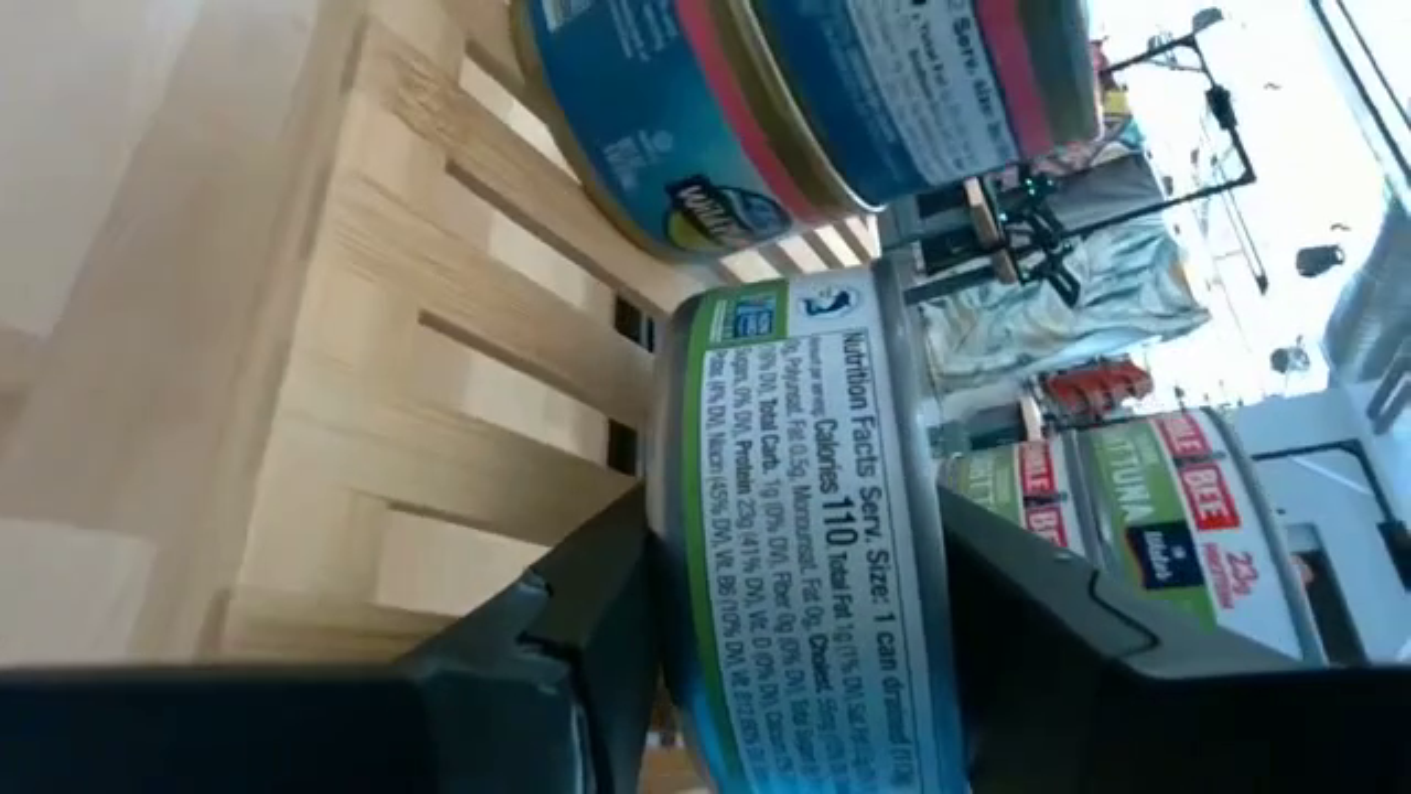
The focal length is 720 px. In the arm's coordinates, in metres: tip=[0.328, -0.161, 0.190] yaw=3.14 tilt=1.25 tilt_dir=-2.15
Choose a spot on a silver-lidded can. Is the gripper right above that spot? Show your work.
Silver-lidded can: at (814, 519)
Where the gripper would land: (137, 658)
Gap right in the picture ≈ -0.023 m (measured parallel to the ground, though from here the point appears right of the landing spot)
Gap up in the picture ≈ -0.012 m (measured parallel to the ground, though from here the point appears above the landing spot)
Picture right, in the arm's axes = (cos(yaw), sin(yaw)) = (cos(3.14), sin(3.14)) = (-1.000, 0.002)
Picture up, in the arm's axes = (-sin(yaw), cos(yaw)) = (-0.002, -1.000)
Move = gap right * picture right + gap up * picture up = -0.023 * (-1.000, 0.002) + (-0.012) * (-0.002, -1.000) = (0.023, 0.012) m
New position = tip + move = (0.328, -0.161) + (0.023, 0.012) = (0.351, -0.149) m
Length of the move = sqrt(0.023^2 + 0.012^2) = 0.026 m
Lined up (within 0.02 m)? 0.026 >= 0.02, so no
